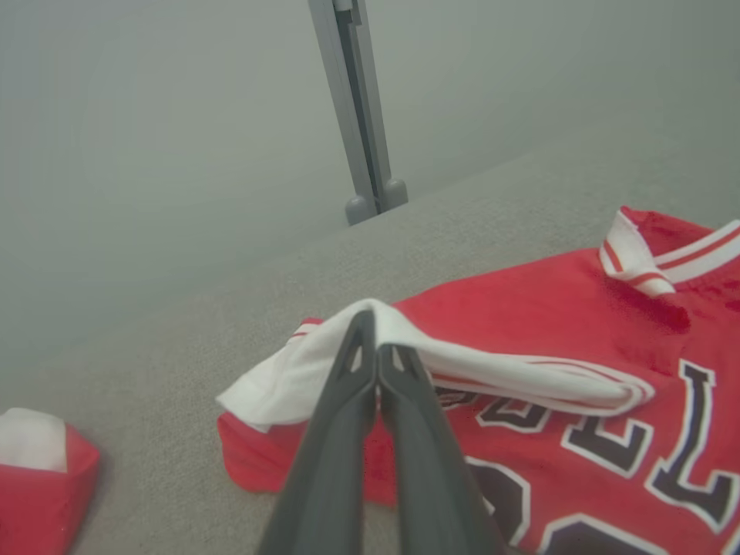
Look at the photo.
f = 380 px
Input: How far is the surface at <731, 277> away from the surface at <237, 190> (mm)? Return JSON.
Output: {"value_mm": 522}
Input: The surface at <545, 378> or the surface at <303, 109>, which one's closer? Return JSON.
Output: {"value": "surface at <545, 378>"}
Input: So how far away from us is the surface at <427, 302> in this picture (mm)? Return JSON.
Output: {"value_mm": 197}
